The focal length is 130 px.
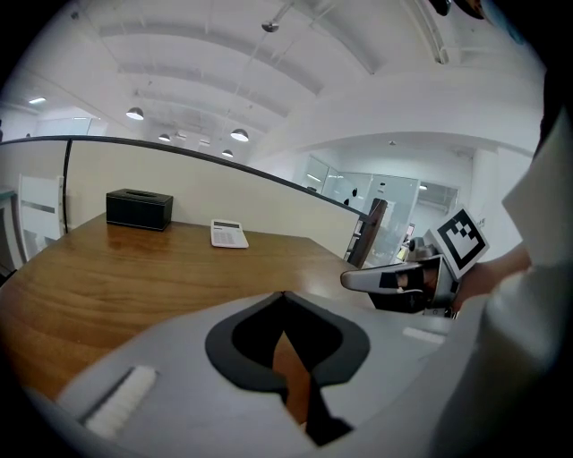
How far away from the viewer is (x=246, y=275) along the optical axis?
0.296 meters

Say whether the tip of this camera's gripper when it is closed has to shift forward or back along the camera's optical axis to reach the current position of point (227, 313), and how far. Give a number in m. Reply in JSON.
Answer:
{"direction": "back", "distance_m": 0.043}

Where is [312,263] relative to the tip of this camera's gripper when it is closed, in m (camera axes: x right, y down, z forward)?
(0.091, 0.076, 0.358)

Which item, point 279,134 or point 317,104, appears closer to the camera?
point 317,104

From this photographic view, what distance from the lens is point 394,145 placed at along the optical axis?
6.911ft

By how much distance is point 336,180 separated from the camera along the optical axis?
4.339 m

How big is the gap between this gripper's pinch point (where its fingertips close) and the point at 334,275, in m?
0.363

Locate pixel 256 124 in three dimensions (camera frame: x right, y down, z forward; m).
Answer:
(-0.895, -3.209, 3.575)

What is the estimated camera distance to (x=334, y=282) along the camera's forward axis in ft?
1.243

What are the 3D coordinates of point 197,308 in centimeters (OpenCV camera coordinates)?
(-13.7, 12.7, 17.0)

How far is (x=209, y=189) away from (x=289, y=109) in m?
4.019

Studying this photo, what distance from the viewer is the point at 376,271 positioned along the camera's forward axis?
14.4 cm

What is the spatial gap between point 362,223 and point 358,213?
1.381 feet

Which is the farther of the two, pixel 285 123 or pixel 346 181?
pixel 346 181

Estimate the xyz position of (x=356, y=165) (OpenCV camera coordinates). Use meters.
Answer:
(2.115, -1.848, 3.517)

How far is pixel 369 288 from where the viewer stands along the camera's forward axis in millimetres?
145

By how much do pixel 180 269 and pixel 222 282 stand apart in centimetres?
9.4

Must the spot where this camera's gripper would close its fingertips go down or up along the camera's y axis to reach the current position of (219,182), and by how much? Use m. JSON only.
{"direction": "up", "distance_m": 0.226}

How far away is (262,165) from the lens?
423.7 centimetres

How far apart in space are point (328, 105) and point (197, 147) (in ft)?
13.238

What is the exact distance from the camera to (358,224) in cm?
135.2

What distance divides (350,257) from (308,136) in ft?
8.990

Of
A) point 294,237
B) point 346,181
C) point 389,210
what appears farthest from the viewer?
point 346,181

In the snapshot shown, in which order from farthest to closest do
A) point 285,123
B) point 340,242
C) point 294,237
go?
point 285,123, point 340,242, point 294,237

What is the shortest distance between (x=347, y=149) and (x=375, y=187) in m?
1.273

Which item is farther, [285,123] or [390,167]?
[285,123]

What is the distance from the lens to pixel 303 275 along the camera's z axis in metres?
0.369
